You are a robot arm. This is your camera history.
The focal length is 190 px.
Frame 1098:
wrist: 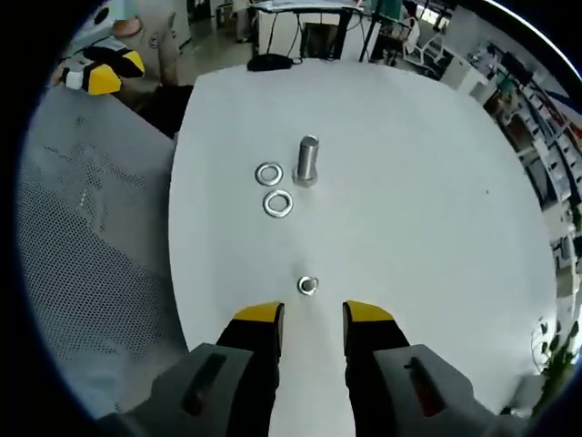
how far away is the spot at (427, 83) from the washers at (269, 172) 0.707 m
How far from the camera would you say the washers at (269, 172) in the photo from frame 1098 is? 0.255 m
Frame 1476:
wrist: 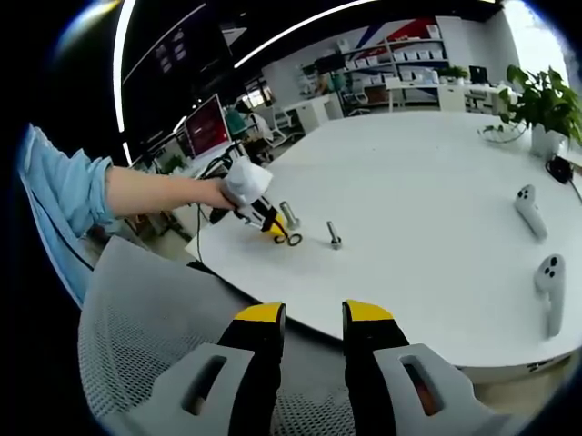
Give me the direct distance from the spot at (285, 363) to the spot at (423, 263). 0.251 m
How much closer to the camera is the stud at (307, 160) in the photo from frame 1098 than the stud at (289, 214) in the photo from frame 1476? 0.224 m
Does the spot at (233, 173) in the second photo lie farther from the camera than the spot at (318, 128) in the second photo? no
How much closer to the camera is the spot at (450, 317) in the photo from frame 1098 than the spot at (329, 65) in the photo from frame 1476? 2.713 m
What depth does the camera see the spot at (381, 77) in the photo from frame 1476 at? 3.683 m
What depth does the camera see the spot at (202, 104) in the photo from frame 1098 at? 0.308 m
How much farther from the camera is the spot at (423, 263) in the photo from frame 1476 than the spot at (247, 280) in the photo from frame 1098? 0.049 m
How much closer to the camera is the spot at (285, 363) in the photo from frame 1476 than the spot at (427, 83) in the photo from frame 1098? 0.264 m
